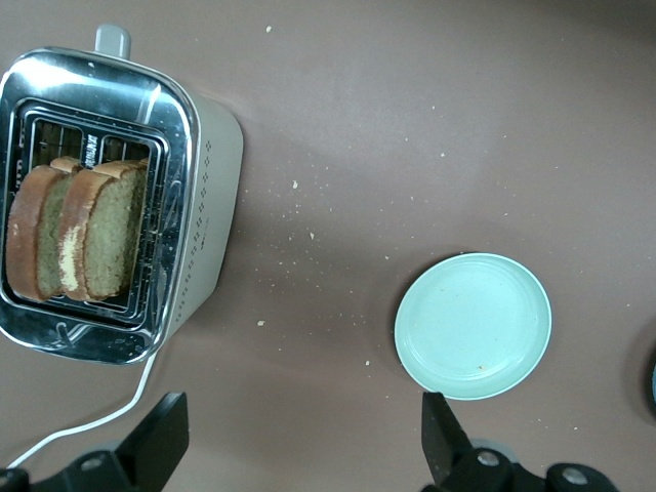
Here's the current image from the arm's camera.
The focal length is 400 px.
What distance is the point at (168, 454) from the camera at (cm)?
approx. 13.3 centimetres
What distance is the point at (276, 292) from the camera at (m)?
approx. 0.512 metres
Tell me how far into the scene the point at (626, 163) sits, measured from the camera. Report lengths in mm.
approx. 477 millimetres
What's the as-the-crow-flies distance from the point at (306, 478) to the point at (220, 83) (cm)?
approx. 54.4 centimetres
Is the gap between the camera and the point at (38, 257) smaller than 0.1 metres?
nope
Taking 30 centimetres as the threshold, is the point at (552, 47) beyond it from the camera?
yep
